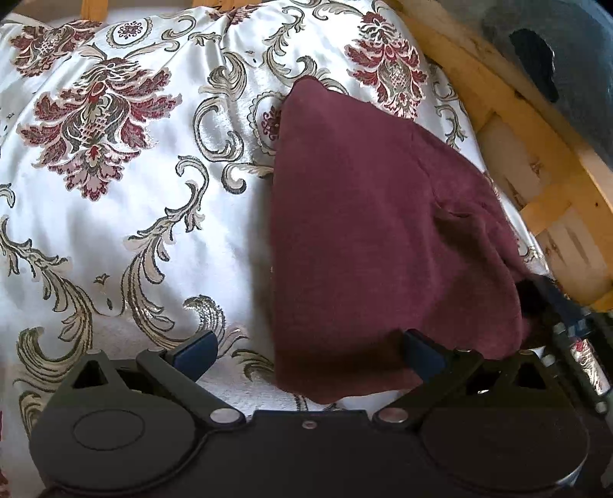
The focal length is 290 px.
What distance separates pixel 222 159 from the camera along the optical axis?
234mm

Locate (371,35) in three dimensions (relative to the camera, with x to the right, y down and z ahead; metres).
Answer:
(0.085, -0.320, 0.298)

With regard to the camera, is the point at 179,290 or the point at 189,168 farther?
the point at 189,168

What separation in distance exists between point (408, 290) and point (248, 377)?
0.358 ft

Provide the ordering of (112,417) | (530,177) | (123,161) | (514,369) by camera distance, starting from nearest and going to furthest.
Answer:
(112,417)
(514,369)
(123,161)
(530,177)

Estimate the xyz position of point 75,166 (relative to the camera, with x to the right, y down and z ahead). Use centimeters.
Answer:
(-20.0, -8.3, 17.0)

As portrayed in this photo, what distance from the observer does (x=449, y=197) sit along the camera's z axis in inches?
7.80

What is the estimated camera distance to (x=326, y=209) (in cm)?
16.6

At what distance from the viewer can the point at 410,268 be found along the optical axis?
6.20 inches

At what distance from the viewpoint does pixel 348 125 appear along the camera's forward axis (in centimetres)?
20.4

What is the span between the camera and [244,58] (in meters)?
0.26

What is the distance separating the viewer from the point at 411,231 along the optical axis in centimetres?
17.0

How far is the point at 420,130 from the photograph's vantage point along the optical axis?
229 mm

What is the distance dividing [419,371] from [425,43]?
53.4cm

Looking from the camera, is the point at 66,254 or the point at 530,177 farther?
the point at 530,177

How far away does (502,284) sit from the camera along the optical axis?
5.83 inches

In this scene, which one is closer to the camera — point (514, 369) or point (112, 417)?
point (112, 417)

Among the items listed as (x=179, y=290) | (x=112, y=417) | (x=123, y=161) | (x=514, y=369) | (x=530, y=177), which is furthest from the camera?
(x=530, y=177)

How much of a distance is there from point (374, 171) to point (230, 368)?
16.0 centimetres

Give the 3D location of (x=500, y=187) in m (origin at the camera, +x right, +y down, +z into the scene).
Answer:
(0.304, -0.123, 0.373)

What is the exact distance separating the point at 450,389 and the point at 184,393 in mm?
74

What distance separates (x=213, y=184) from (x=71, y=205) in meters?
0.12

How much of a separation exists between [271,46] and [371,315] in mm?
334
